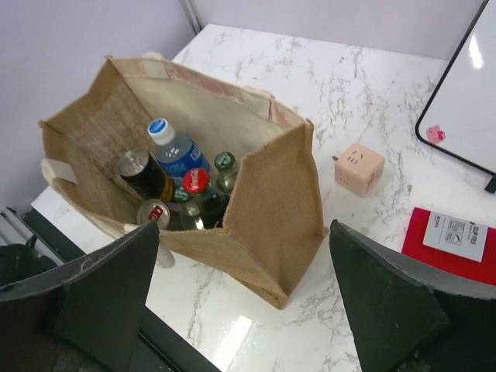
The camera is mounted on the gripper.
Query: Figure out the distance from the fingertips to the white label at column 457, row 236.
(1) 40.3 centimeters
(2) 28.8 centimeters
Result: 1
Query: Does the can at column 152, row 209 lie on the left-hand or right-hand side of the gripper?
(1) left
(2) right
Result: 1
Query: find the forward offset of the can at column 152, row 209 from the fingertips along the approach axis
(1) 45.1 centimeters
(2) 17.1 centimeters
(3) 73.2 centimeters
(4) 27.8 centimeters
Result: 2
